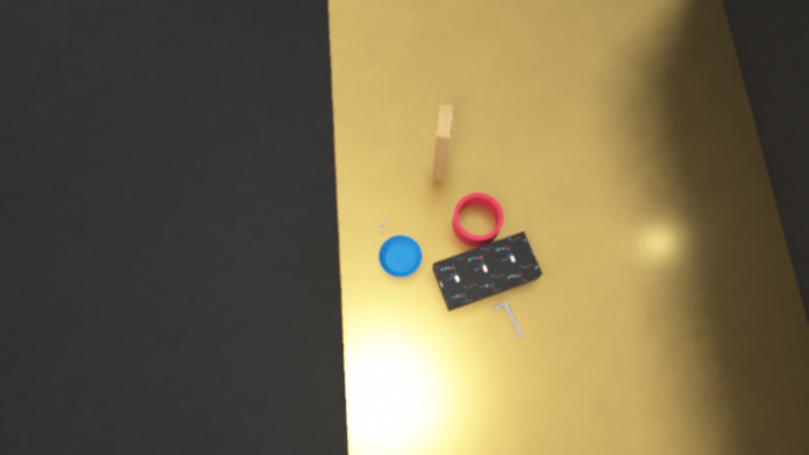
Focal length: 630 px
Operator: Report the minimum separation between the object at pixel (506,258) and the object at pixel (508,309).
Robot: 2 cm
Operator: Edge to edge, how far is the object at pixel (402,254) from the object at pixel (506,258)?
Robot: 2 cm
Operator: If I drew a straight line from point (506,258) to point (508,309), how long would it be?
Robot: 10 cm
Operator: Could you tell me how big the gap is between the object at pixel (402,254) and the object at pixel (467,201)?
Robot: 7 cm
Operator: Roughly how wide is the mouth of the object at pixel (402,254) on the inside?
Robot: 8 cm
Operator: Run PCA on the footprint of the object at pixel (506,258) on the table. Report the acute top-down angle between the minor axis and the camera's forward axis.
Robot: 20°
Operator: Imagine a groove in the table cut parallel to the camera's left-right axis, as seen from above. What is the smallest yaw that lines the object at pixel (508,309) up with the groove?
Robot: 67°
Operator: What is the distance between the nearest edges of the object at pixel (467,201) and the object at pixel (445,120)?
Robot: 6 cm
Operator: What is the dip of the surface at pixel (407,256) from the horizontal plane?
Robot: 1°
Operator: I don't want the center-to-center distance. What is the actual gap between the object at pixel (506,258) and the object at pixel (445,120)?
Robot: 16 cm
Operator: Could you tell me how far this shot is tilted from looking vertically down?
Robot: 17°
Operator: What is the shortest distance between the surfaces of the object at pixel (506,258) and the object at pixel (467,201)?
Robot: 1 cm
